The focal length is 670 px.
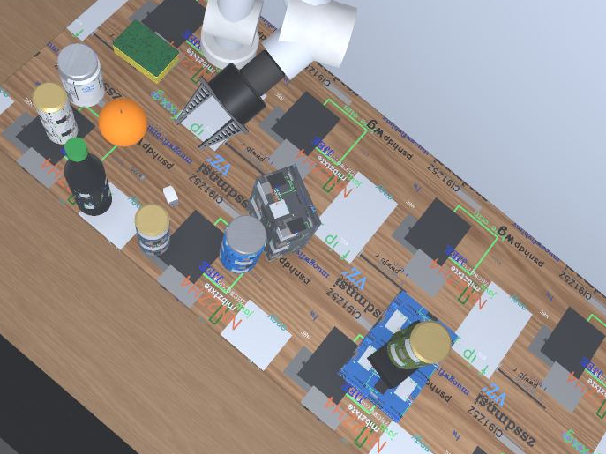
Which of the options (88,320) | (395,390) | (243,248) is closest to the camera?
(243,248)

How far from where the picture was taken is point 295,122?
125.9 cm

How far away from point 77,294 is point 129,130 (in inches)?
32.36

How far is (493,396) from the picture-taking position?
3.878 ft

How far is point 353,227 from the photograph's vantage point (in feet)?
4.01

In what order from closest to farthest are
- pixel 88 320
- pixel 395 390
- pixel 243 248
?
pixel 243 248 → pixel 395 390 → pixel 88 320

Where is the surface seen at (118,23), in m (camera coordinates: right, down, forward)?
(-0.344, -0.380, 1.249)

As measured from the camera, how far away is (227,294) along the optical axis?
1145mm

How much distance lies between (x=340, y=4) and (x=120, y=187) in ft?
1.67

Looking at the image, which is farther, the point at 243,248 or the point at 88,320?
the point at 88,320

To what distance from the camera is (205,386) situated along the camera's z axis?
70.66 inches

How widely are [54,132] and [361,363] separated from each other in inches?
25.50

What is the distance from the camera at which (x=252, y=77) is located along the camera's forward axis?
2.973 feet

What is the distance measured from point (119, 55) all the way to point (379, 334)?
688 mm

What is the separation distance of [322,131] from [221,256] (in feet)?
1.05

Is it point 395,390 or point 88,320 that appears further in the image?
point 88,320

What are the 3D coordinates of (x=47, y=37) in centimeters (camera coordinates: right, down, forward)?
(-76.3, -56.5, 198.9)

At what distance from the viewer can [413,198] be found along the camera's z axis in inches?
49.60

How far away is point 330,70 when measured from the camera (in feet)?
5.68

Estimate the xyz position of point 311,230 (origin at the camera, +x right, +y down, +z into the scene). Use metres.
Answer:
(0.014, 0.006, 1.065)

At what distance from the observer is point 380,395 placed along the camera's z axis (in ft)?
3.71

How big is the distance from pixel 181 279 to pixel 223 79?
15.20 inches
